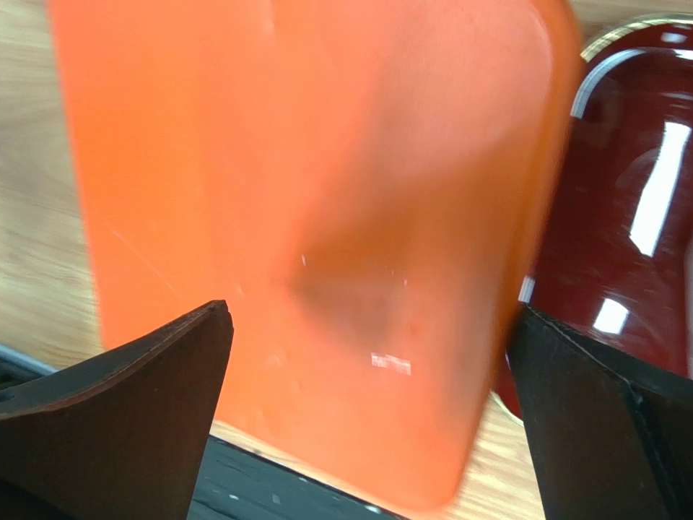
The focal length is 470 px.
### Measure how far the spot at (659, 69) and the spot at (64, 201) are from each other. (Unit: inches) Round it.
13 inches

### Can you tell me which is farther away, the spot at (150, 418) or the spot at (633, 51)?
the spot at (633, 51)

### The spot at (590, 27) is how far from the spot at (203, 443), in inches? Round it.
7 inches

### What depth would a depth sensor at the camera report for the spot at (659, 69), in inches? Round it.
6 inches

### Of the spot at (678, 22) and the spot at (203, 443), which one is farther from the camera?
the spot at (678, 22)

